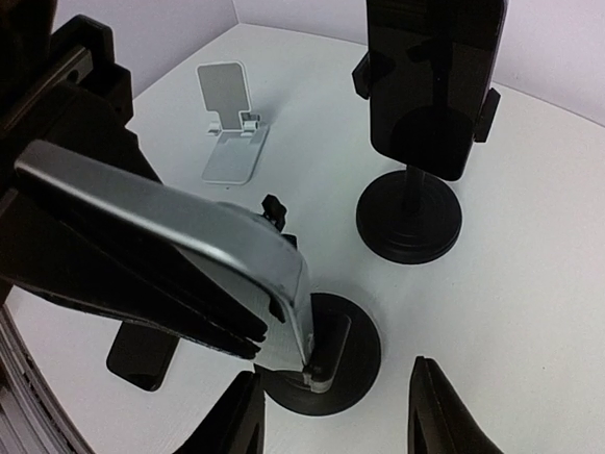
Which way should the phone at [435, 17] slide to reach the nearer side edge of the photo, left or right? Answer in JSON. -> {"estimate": "right"}
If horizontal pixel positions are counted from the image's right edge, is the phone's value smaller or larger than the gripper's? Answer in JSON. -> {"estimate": "smaller"}
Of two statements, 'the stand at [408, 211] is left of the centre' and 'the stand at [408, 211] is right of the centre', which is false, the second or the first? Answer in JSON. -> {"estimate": "the first"}
